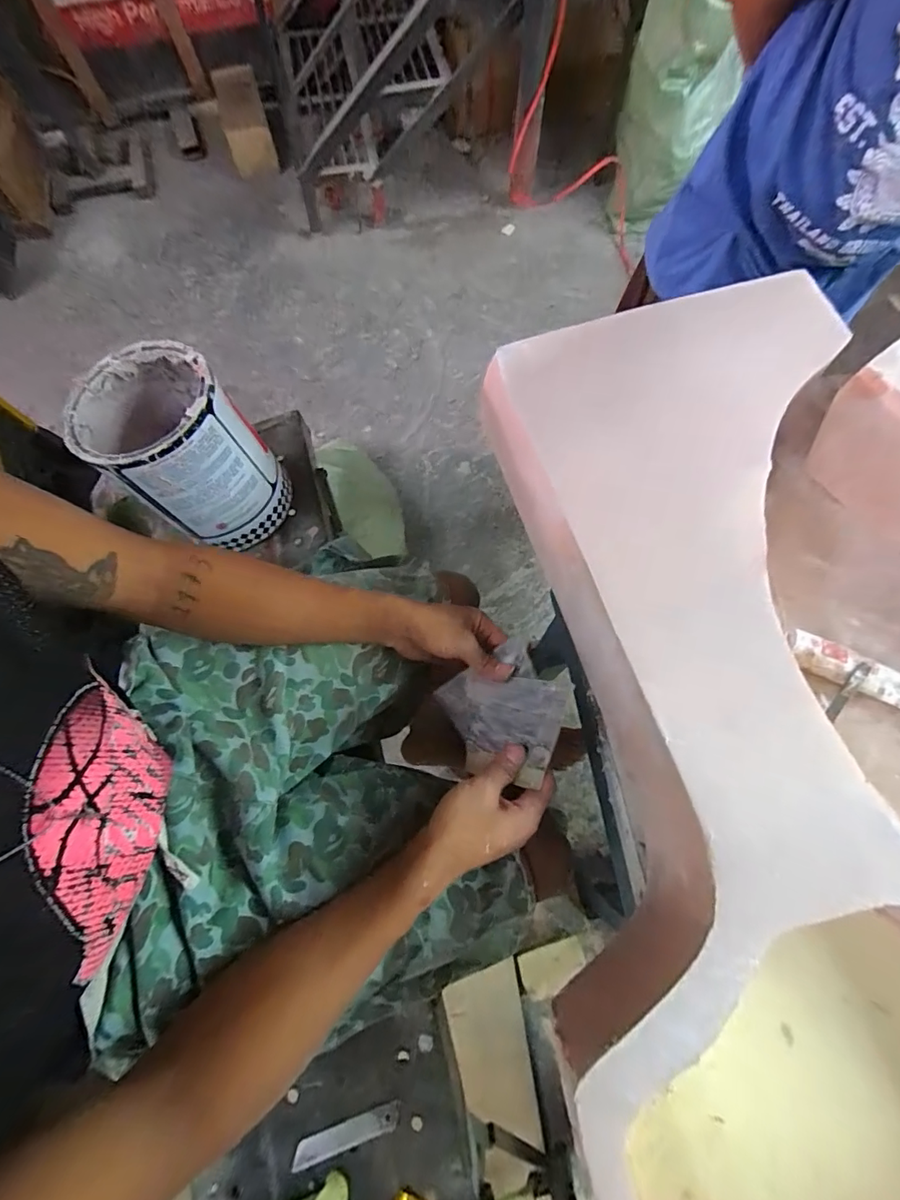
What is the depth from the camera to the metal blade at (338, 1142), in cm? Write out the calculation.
Opposite edges: (292, 1159), (399, 1113)
True size parallel to the image plane ≈ 10.7 cm
Size in pixels = √((399 − 292)² + (1159 − 1113)²) = 116 px
Focal length ≈ 480 px
Distance = focal length × true size / size in pixels = 480 × 10.7 / 116 = 44.3 cm
